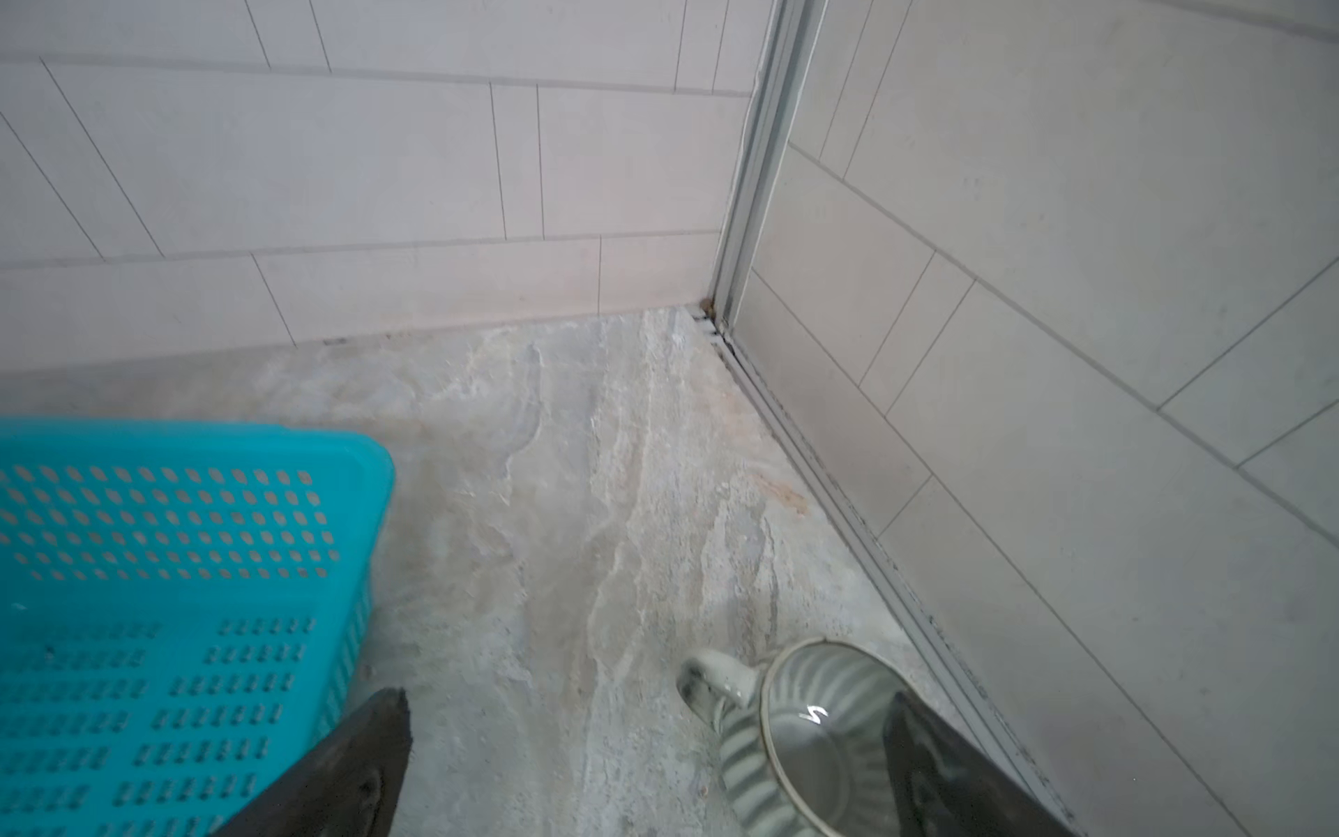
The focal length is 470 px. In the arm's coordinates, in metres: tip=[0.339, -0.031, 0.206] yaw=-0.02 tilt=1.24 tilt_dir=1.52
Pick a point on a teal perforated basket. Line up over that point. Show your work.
Teal perforated basket: at (183, 580)
Going straight down, the gripper lands: below the image
Offset right in the image ≈ -0.251 m
Offset up in the image ≈ 0.108 m
Image right, in the arm's axes = (cos(yaw), sin(yaw)) = (cos(-0.02), sin(-0.02)) = (1.000, -0.020)
Image up, in the arm's axes = (-sin(yaw), cos(yaw)) = (0.020, 1.000)
Move = offset right · image right + offset up · image up = -0.251 · (1.000, -0.020) + 0.108 · (0.020, 1.000) = (-0.249, 0.113) m
Target = tip + move = (0.339, -0.031) + (-0.249, 0.113) = (0.090, 0.082) m
Length of the move = √((-0.249)² + 0.113²) = 0.273 m
Lined up before the move (within 0.02 m)? 0.273 ≥ 0.02, so no
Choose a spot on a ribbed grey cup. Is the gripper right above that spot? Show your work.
Ribbed grey cup: at (810, 741)
Going straight down, the gripper lands: below the image
Offset right in the image ≈ 0.107 m
Offset up in the image ≈ 0.038 m
Image right, in the arm's axes = (cos(yaw), sin(yaw)) = (cos(-0.02), sin(-0.02)) = (1.000, -0.020)
Image up, in the arm's axes = (-sin(yaw), cos(yaw)) = (0.020, 1.000)
Move = offset right · image right + offset up · image up = 0.107 · (1.000, -0.020) + 0.038 · (0.020, 1.000) = (0.108, 0.036) m
Target = tip + move = (0.339, -0.031) + (0.108, 0.036) = (0.447, 0.005) m
Length of the move = √(0.108² + 0.036²) = 0.114 m
Lined up (within 0.02 m)? 0.114 ≥ 0.02, so no
